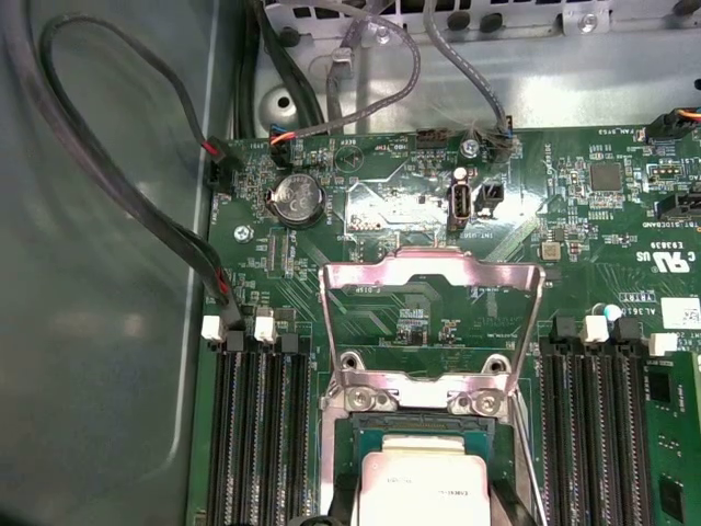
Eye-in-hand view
For the spot at (157, 460) versus the cpu cover seen at (433, 260), the deeper object is the spot at (157, 460).
Of the spot at (538, 330) and the spot at (26, 375), the shallower in depth is the spot at (26, 375).
The straight-line distance between the spot at (547, 393) and the spot at (655, 306) is 5.3 cm.
The spot at (547, 393) is more remote from the camera than the spot at (77, 32) by 4.2 cm.
Relative to the camera, the spot at (372, 320) sits at a depth of 17.1 cm.
The spot at (655, 306) lies at roughly 16.0 cm from the camera.
A string stretched from the spot at (538, 330) to the cpu cover seen at (433, 260) would measure 7.3 cm.
